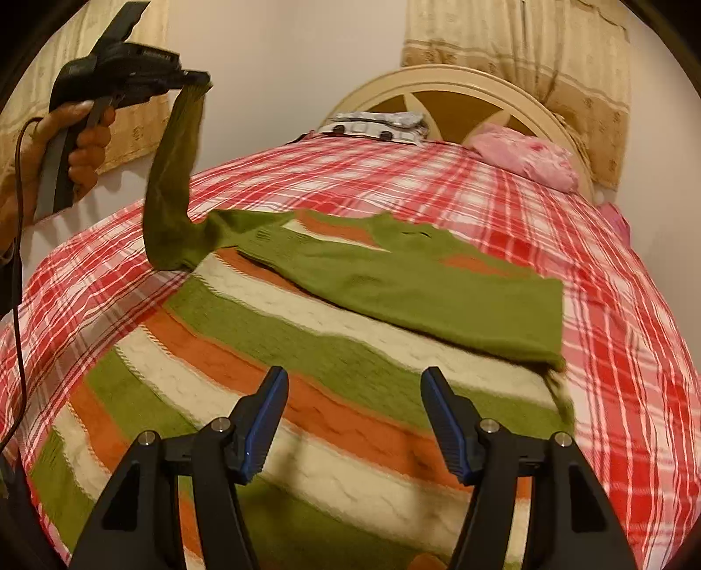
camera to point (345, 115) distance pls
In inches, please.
51 inches
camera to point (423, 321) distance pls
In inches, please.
9 inches
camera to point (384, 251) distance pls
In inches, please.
13 inches
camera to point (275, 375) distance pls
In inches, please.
4 inches
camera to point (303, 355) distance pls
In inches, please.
8 inches
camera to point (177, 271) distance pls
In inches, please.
12 inches
